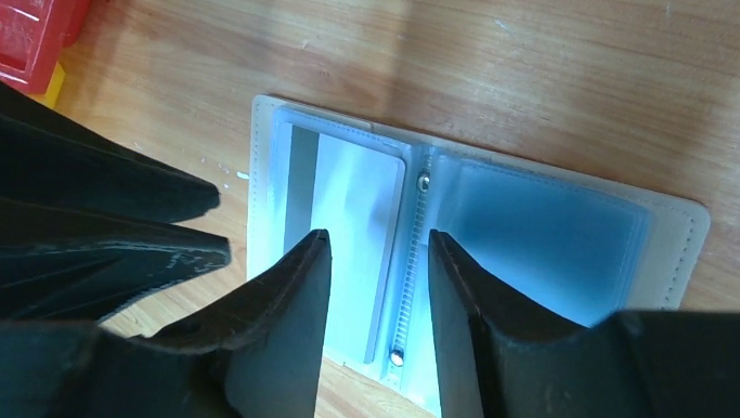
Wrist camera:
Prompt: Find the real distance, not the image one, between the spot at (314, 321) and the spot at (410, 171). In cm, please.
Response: 6.2 cm

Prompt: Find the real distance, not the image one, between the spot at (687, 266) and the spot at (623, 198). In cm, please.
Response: 2.4 cm

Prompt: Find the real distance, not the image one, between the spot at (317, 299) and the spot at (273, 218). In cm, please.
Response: 8.4 cm

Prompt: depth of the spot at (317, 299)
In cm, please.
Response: 12.1 cm

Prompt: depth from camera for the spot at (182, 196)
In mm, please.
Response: 160 mm

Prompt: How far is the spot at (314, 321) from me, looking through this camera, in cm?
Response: 11.5 cm

